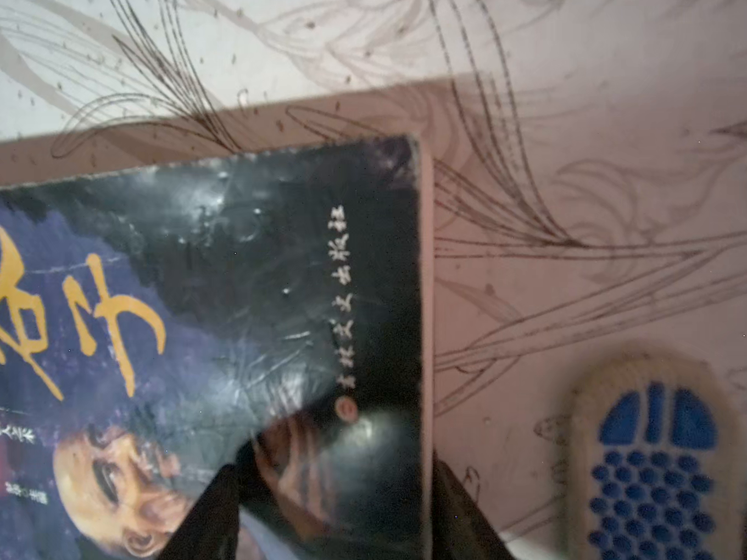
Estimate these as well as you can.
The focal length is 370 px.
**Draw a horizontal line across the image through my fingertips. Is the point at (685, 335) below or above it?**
above

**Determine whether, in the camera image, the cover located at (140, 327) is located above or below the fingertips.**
above

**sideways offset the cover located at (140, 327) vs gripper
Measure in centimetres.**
4.9 left

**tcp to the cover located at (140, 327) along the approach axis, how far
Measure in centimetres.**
2.1

